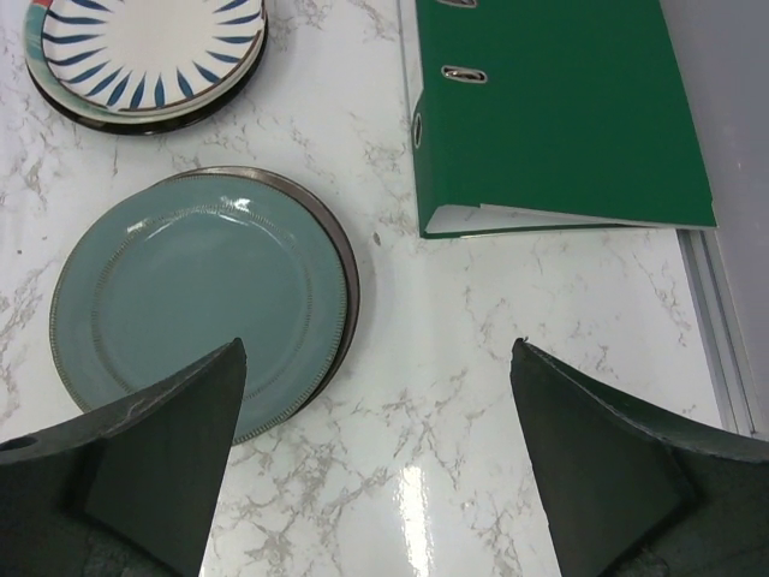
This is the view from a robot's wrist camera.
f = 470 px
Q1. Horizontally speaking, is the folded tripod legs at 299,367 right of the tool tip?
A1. not in this picture

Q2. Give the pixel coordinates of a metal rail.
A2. 719,325

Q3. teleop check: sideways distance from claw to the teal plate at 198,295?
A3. left: 14.5 centimeters

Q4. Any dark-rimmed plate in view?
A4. yes

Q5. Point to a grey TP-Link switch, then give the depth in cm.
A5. can't see any grey TP-Link switch

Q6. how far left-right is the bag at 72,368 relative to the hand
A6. not visible

